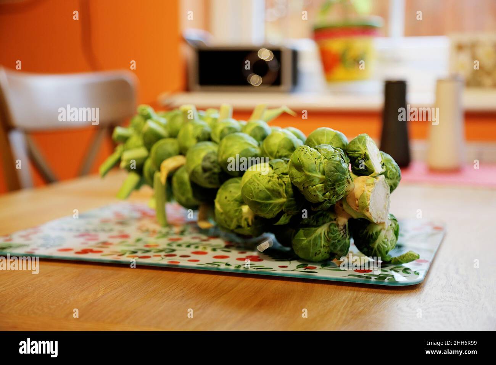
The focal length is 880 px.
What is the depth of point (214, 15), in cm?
224.7
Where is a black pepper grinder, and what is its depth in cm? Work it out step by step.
Location: (395, 122)
Edges: (393, 81), (400, 166)
Apparent size = √((400 - 393)² + (166 - 81)²) = 85 px
True size ≈ 13.2 cm
Distance from the camera = focal length × true size / apparent size = 880 × 13.2 / 85 = 136.7 cm
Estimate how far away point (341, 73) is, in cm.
199.0
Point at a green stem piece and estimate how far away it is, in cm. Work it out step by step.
Location: (160, 199)
Edges: (157, 171), (163, 226)
Apparent size = √((163 - 157)² + (226 - 171)²) = 55 px
True size ≈ 6.0 cm
Distance from the camera = focal length × true size / apparent size = 880 × 6.0 / 55 = 96.0 cm
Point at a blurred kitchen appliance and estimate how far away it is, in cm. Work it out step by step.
Location: (243, 68)
Edges: (188, 67), (297, 68)
Apparent size = √((297 - 188)² + (68 - 67)²) = 109 px
True size ≈ 25.5 cm
Distance from the camera = focal length × true size / apparent size = 880 × 25.5 / 109 = 205.9 cm
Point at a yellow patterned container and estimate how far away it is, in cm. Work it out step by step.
Location: (347, 49)
Edges: (327, 81), (367, 19)
Apparent size = √((367 - 327)² + (81 - 19)²) = 74 px
True size ≈ 16.5 cm
Distance from the camera = focal length × true size / apparent size = 880 × 16.5 / 74 = 196.2 cm
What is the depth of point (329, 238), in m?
0.81
